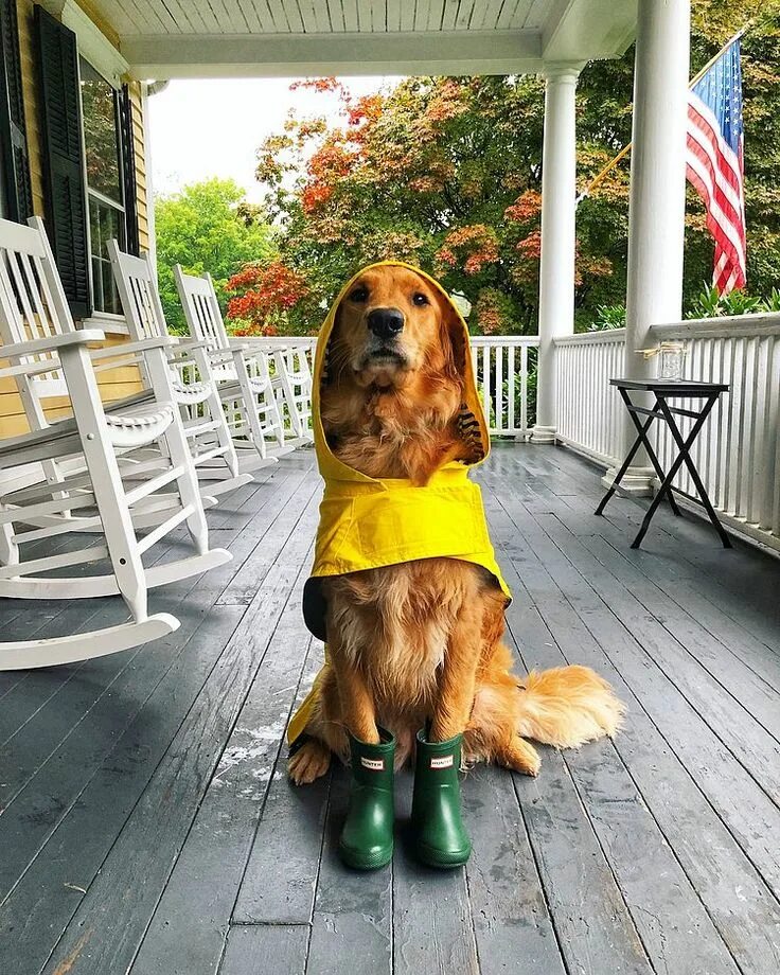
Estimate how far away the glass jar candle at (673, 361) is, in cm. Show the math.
Opposite edges: (672, 342), (672, 380)
Real size ≈ 17.0 cm
Size in the image = 380 − 342 = 38 px
Focal length ≈ 840 px
Depth = focal length × real size / size in the image = 840 × 17.0 / 38 = 375.8 cm
